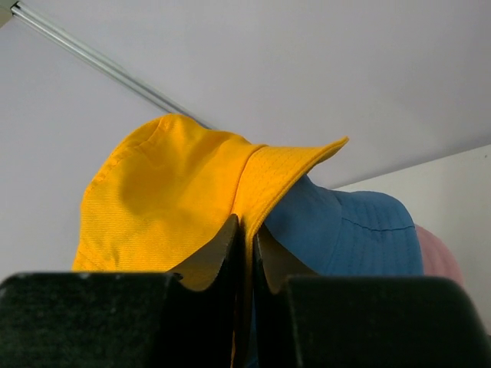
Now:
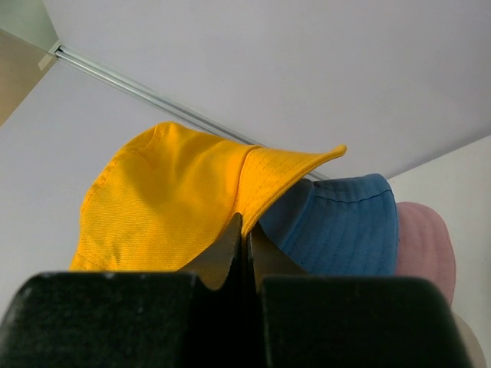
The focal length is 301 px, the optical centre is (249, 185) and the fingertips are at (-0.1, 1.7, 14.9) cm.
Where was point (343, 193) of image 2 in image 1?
[365, 216]
